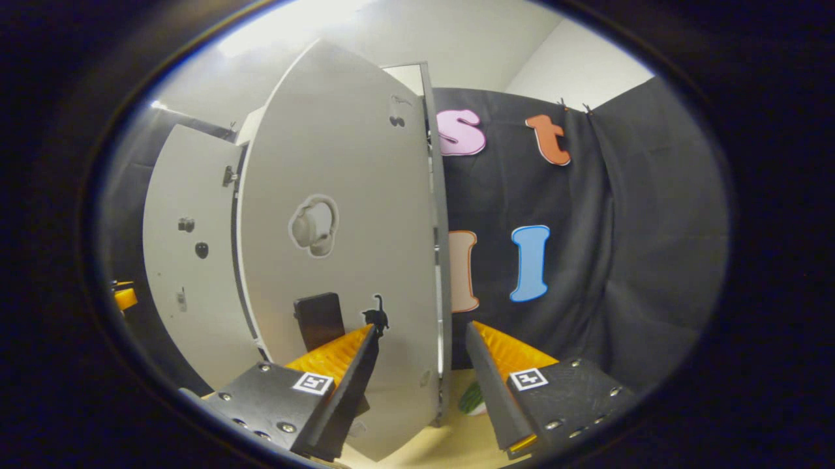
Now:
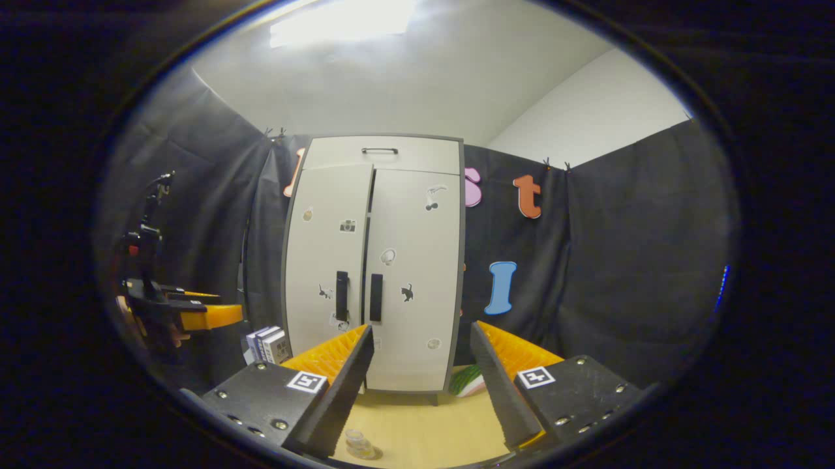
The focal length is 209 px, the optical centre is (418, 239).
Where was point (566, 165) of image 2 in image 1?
[585, 107]
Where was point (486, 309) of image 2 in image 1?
[513, 294]
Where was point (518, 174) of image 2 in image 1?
[530, 114]
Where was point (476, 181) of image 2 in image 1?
[475, 123]
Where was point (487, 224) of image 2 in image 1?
[500, 176]
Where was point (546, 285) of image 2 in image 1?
[589, 256]
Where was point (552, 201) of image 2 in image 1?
[581, 145]
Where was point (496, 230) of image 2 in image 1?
[514, 183]
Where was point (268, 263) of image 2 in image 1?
hidden
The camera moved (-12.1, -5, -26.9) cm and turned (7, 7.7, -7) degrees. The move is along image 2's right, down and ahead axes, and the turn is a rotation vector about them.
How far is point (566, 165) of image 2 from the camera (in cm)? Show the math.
In image 1: (585, 107)
Lens distortion: too large to triangulate
Depth by eye ≈ 108.2 cm
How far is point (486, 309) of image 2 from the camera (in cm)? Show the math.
In image 1: (513, 294)
Lens distortion: too large to triangulate
Depth by eye ≈ 94.4 cm
